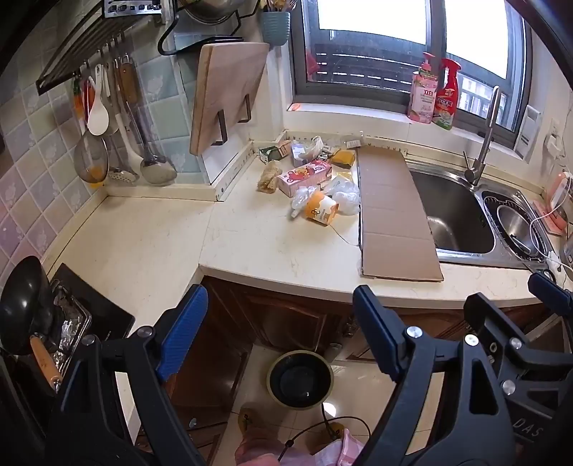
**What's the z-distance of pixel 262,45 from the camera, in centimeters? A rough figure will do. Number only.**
45

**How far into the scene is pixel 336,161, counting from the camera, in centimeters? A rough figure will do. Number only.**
65

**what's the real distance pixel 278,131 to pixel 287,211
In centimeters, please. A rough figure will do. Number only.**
39

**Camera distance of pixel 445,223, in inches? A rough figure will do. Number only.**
29

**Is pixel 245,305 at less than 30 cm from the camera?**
nope

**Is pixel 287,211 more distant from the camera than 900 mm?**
nope

